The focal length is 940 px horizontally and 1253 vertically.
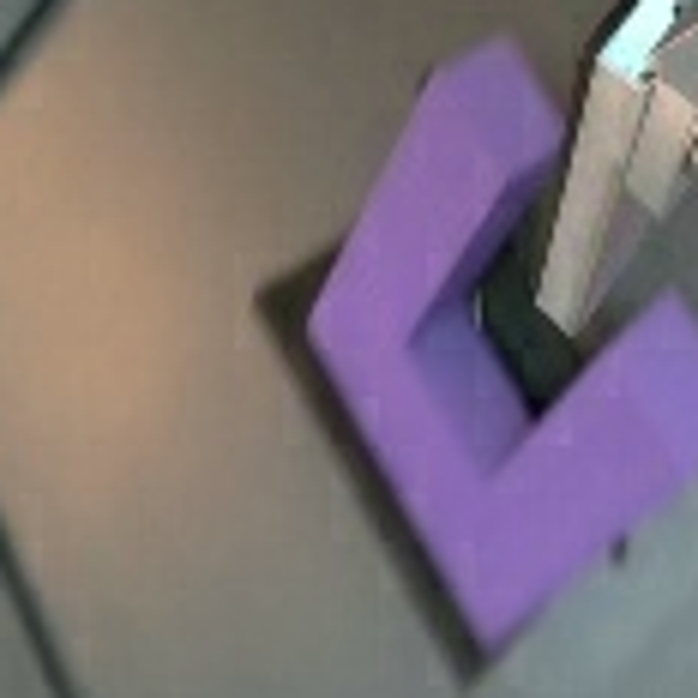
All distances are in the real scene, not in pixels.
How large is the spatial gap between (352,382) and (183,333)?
90 millimetres

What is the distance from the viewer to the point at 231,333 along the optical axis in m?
0.366

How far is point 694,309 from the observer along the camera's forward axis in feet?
1.031

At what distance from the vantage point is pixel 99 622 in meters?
0.381

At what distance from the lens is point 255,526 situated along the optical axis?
0.361 metres

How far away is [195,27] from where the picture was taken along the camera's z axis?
0.372m

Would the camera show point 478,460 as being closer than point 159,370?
Yes

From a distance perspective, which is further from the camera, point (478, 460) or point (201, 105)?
point (201, 105)

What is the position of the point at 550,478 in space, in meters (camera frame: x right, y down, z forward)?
(0.054, 0.026, 0.260)

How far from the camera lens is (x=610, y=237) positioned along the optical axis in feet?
0.405

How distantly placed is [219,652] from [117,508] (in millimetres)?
60

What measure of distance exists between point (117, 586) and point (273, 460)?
78mm

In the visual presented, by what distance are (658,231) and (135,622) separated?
0.744ft

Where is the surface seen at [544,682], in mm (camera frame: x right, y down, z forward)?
(66, 84, 328)

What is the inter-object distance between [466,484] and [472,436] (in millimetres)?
11

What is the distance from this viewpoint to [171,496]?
14.66 inches

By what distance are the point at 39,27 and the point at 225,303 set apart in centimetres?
12.9

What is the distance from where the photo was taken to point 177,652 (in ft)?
1.215

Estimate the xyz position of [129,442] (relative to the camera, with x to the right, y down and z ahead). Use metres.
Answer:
(-0.089, 0.028, 0.378)

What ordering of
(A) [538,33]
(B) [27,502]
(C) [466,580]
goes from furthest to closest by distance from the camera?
(B) [27,502] → (A) [538,33] → (C) [466,580]

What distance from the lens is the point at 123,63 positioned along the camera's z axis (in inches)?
15.05

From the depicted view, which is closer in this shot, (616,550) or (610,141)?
(610,141)

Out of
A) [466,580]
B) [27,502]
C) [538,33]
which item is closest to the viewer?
[466,580]
